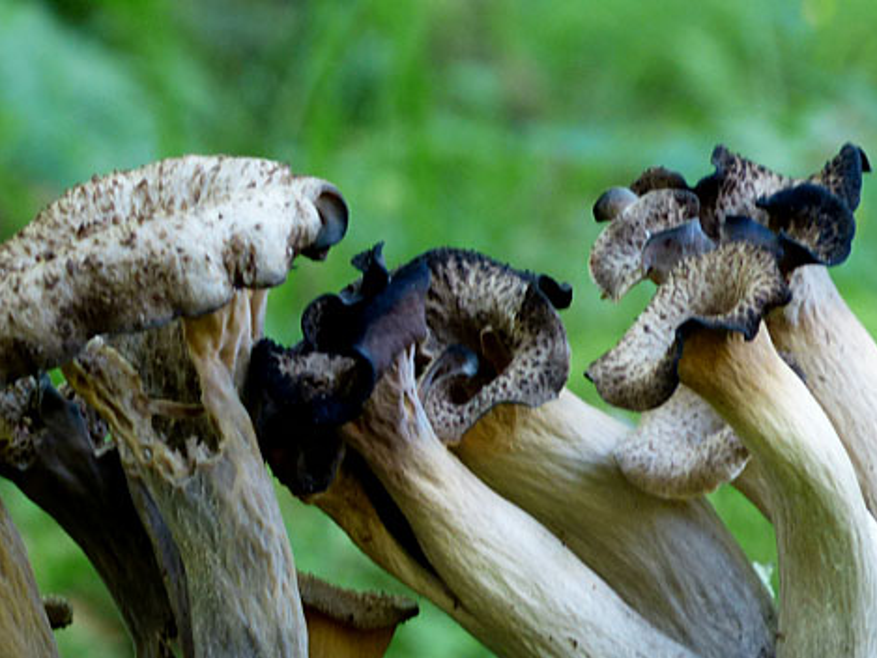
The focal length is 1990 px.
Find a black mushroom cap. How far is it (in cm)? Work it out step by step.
Position in the image: (331, 371)
Edges: (270, 468), (410, 262)
Apparent size = √((410 − 270)² + (468 − 262)²) = 249 px
Physical size ≈ 2.6 cm
Distance from the camera = focal length × physical size / apparent size = 1990 × 2.6 / 249 = 20.8 cm
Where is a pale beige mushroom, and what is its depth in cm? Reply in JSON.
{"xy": [718, 455], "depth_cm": 22.1}
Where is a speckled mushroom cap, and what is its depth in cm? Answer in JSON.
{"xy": [129, 260], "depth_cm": 18.8}
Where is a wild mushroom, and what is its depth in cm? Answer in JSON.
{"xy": [178, 438], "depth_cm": 21.3}
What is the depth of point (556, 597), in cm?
22.2
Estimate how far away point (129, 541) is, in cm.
23.3
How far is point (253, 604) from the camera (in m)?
0.214
